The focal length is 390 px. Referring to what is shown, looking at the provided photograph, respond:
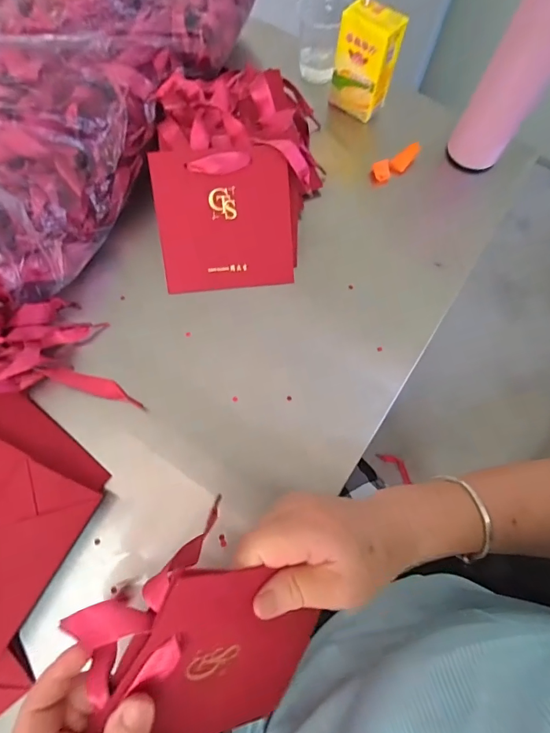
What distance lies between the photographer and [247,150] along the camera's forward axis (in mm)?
391

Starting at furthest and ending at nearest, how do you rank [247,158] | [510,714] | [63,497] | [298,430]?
[298,430] → [247,158] → [63,497] → [510,714]

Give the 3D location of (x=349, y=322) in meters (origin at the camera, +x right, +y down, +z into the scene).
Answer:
(0.184, -0.111, 0.962)

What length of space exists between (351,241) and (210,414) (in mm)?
523

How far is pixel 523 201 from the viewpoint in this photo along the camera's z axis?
141.8cm

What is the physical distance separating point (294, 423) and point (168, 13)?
786 mm

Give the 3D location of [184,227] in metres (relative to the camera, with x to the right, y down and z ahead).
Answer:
(-0.095, -0.148, 0.405)

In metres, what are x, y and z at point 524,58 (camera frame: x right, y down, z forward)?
(0.246, -0.304, 0.376)

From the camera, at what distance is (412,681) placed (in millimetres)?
218

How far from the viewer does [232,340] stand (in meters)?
0.996

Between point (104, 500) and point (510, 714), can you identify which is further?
point (104, 500)

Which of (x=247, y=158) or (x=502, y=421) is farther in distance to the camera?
(x=502, y=421)

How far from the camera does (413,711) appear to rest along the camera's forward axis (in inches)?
8.07

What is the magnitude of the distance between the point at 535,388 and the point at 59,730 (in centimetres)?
135.9

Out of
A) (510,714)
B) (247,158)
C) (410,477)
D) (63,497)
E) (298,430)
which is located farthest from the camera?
(410,477)

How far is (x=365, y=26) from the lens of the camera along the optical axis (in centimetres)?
42.3

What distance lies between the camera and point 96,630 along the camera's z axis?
210mm

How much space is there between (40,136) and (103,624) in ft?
1.327

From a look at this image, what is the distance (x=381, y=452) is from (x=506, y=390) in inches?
17.20

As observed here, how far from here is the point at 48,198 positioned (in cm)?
36.1

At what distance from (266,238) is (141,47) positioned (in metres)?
0.240

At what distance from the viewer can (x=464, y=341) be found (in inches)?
47.00

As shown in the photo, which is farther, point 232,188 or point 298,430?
point 298,430
